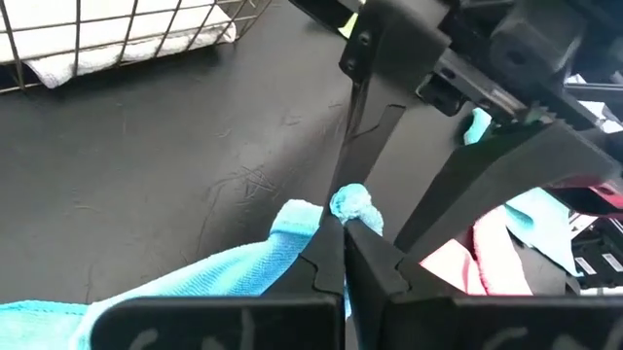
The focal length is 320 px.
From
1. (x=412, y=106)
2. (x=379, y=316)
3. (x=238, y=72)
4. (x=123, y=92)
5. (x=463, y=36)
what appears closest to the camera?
(x=379, y=316)

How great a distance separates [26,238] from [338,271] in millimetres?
193

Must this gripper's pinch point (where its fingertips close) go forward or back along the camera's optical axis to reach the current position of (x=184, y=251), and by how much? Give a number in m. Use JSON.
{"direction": "forward", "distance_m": 0.097}

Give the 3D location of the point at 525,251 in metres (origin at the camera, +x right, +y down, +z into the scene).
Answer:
(0.271, 0.094, 0.400)

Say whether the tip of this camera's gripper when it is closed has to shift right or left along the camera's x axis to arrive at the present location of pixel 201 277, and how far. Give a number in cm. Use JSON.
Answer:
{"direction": "left", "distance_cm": 5.9}

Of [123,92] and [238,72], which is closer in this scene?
[123,92]

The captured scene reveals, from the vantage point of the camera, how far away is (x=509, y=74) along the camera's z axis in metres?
0.116

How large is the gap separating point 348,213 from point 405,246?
0.095ft

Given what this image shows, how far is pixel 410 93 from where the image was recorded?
0.111m

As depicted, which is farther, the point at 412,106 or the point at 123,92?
the point at 412,106

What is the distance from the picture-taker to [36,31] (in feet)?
0.636

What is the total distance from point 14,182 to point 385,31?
215mm

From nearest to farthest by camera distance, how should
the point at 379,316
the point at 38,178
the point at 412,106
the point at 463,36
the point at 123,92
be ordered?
1. the point at 379,316
2. the point at 463,36
3. the point at 38,178
4. the point at 123,92
5. the point at 412,106

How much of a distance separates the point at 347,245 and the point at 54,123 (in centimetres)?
21.6

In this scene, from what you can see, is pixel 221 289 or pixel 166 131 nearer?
pixel 221 289

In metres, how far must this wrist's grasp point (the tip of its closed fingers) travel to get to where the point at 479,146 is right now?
0.070

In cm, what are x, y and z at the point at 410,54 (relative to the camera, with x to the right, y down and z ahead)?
(3.2, -4.1, 10.5)

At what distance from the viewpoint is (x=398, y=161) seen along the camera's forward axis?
35.1 centimetres

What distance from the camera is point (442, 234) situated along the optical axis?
0.115 meters

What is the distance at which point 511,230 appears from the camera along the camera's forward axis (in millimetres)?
390

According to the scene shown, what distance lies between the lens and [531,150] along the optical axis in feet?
0.349

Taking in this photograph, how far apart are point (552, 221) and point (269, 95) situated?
0.440m

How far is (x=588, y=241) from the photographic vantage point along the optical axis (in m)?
0.558

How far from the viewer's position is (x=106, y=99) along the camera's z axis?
0.731 feet

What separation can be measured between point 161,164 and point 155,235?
0.051m

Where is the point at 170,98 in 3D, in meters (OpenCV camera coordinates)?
(-0.113, -0.063, 0.247)

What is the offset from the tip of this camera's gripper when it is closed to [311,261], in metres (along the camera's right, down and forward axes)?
(-0.011, 0.000, -0.038)
